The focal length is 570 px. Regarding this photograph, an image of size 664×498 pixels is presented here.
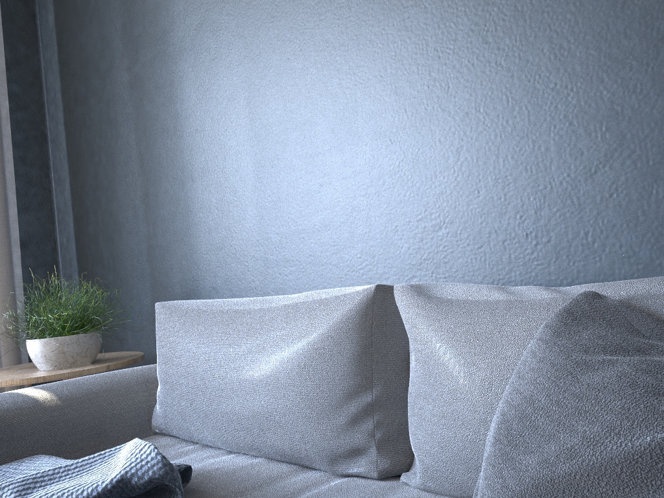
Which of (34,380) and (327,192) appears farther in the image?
(34,380)

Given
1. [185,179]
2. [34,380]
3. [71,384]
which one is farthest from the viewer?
[185,179]

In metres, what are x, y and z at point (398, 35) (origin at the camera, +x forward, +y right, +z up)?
(1.44, 0.17, 0.56)

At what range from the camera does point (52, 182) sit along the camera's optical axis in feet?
9.56

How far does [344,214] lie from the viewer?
1591mm

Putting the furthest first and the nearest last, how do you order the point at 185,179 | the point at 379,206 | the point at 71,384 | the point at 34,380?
the point at 185,179
the point at 34,380
the point at 71,384
the point at 379,206

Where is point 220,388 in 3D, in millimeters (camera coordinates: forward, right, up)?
(1340, -261, -304)

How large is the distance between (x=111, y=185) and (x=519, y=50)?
6.12 ft

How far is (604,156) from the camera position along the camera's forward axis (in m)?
1.12

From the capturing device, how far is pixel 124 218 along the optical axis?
2.44 meters

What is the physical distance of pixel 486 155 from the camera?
4.24ft

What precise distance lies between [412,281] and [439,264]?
0.30 ft

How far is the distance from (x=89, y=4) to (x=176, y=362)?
189cm

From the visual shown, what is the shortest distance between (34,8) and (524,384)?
3.17 meters

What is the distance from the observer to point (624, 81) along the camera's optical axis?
109 centimetres

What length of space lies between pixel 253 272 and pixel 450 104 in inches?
33.4

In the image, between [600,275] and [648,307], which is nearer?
[648,307]

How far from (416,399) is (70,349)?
4.36 feet

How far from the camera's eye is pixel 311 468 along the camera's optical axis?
125 cm

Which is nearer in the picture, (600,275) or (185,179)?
(600,275)

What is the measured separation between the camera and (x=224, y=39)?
1.91 metres

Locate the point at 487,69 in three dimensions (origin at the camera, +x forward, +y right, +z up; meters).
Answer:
(1.28, 0.35, 0.42)

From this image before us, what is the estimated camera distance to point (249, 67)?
1.84 metres
